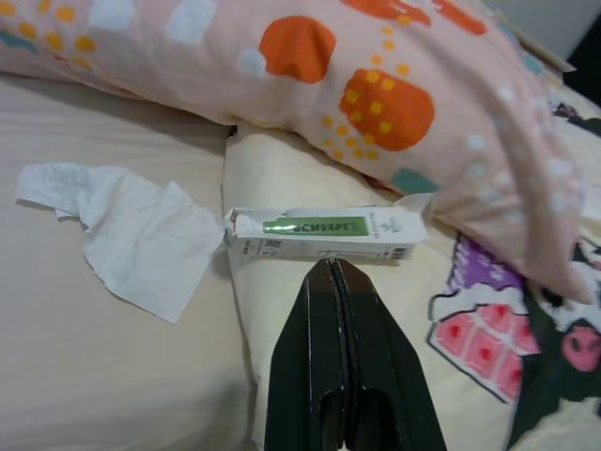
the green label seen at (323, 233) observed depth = 10.7 inches
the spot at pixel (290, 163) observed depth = 13.2 inches
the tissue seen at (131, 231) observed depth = 11.7 inches
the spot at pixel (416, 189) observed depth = 12.8 inches
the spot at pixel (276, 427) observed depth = 2.4 inches
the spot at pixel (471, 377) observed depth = 10.7 inches
